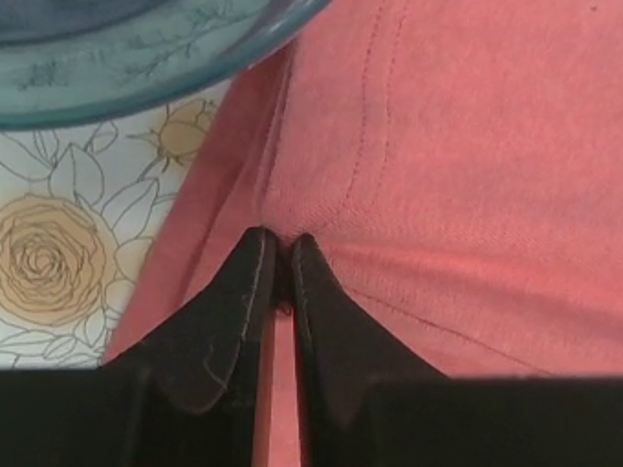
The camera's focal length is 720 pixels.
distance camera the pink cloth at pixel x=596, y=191 The camera is separated from the pink cloth at pixel x=596, y=191 by 18.2 centimetres.
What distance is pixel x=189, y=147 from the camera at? Pixel x=189, y=147 is at a depth of 19.6 centimetres.
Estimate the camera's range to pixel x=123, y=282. Looking through the camera, pixel x=123, y=282 is about 20.5 centimetres away.
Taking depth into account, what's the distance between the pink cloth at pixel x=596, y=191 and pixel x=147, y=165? The segment joining the pink cloth at pixel x=596, y=191 and pixel x=147, y=165 has a length of 11.8 centimetres.
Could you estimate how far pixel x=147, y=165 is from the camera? The distance from the camera to pixel x=147, y=165 is 19.6 centimetres.
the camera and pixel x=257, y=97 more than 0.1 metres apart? yes
